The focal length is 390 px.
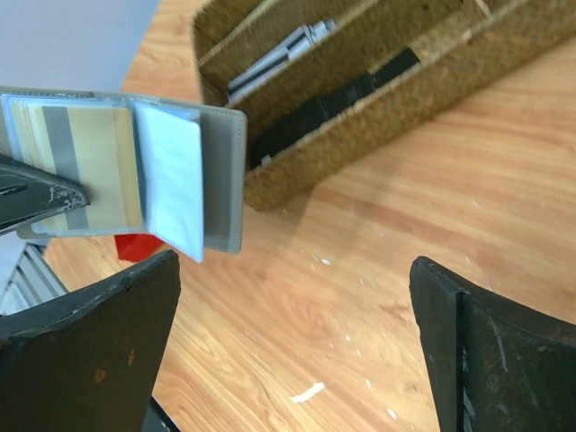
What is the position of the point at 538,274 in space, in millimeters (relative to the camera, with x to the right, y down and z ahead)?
(159, 37, 234)

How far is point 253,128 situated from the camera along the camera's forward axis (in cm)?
40.0

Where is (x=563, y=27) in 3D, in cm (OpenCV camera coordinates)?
(18.6, -12.7, 24.7)

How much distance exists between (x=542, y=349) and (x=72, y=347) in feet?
0.298

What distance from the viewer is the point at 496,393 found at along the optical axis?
0.078m

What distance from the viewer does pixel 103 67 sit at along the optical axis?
0.688 metres

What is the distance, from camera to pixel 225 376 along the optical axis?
365 millimetres

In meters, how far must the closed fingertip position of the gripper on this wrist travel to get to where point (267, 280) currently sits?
0.221

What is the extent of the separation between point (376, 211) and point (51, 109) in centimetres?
23.5

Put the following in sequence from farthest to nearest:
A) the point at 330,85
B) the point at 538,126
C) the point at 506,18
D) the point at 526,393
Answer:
the point at 330,85 > the point at 538,126 > the point at 506,18 > the point at 526,393

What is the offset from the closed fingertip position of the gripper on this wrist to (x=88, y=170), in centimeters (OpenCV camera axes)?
(-13.1, -4.6, 10.6)

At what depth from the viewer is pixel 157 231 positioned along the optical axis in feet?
0.909

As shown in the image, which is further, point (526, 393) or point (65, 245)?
point (65, 245)

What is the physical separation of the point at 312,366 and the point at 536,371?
268mm

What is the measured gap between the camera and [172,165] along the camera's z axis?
244 millimetres

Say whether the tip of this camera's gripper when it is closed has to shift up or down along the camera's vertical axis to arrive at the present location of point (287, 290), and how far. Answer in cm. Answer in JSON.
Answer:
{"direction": "down", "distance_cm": 4.9}

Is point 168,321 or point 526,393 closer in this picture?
point 526,393

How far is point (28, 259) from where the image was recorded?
0.699 meters

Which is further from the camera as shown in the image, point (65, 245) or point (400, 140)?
point (65, 245)

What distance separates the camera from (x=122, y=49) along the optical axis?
0.698 m

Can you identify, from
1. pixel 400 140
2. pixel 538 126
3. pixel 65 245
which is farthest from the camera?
pixel 65 245

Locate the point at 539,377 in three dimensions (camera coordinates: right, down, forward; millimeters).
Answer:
(43, 27, 63)

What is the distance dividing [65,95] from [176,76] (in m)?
0.351

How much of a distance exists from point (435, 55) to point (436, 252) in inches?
5.40

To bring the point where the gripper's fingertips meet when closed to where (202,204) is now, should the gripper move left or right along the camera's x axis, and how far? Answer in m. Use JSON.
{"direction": "left", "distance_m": 0.055}

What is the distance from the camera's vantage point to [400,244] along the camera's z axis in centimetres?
29.4
